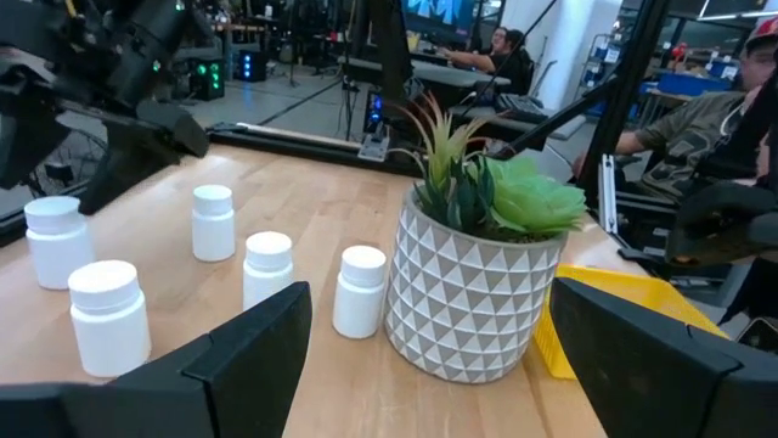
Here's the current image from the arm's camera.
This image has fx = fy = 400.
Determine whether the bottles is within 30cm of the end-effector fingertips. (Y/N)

Y

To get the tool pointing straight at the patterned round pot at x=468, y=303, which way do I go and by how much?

4.3cm to the right, 9.1cm down

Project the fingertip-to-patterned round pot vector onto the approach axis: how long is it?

~14.3cm

